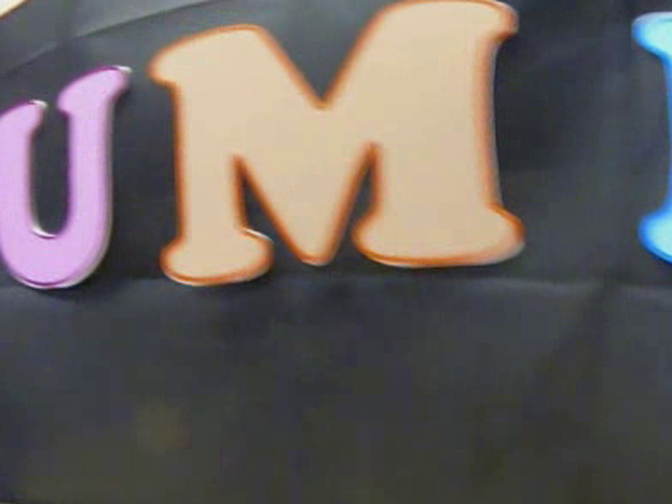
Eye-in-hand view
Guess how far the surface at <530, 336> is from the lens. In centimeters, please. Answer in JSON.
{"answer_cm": 50.4}

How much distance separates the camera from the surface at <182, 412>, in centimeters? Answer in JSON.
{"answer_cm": 61.4}

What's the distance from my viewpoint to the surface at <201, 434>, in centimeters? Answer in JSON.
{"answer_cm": 60.6}

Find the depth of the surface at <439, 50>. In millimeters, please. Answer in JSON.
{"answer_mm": 546}

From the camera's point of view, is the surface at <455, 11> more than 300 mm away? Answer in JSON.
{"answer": true}

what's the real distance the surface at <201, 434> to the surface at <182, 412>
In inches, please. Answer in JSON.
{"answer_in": 1.4}

